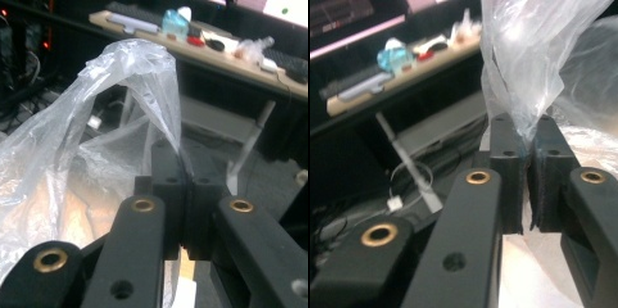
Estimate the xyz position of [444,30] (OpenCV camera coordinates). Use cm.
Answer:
(-9.6, -62.8, 143.9)

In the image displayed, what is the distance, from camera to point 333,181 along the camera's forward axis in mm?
1710

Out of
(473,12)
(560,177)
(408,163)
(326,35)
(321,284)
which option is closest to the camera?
(321,284)

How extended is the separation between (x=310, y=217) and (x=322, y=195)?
5.83 inches

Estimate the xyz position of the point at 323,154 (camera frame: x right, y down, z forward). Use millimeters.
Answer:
(-742, 3, 1614)

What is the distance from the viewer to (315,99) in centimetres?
155.6

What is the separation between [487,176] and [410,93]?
92.3cm

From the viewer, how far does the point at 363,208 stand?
174.4cm

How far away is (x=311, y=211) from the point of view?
1.816 meters

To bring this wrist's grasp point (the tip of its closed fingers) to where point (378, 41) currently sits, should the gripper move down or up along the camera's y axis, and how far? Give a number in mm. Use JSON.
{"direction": "up", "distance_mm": 533}

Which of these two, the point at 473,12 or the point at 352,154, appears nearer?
the point at 473,12

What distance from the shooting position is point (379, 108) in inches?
37.02

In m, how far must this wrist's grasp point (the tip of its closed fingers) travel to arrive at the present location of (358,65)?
1.508

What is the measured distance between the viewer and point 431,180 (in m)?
1.694

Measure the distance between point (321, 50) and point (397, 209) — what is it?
86.1 cm

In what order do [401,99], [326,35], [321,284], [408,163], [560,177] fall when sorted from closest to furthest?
1. [321,284]
2. [560,177]
3. [401,99]
4. [326,35]
5. [408,163]

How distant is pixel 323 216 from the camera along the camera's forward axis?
1.826m

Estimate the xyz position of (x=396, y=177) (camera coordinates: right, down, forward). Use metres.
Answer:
(-0.382, 0.138, 1.689)

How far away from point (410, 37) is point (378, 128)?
1.590 ft

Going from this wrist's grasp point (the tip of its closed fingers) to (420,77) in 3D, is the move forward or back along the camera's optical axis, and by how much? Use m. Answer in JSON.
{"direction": "forward", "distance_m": 0.883}

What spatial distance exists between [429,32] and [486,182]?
1.498 meters

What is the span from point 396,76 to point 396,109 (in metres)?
0.459

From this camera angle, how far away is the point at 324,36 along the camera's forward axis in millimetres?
1271

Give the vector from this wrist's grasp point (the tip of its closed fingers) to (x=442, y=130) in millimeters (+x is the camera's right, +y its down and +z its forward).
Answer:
(-140, -136, 1577)

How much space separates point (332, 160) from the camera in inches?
64.29

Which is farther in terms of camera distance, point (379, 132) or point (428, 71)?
point (379, 132)
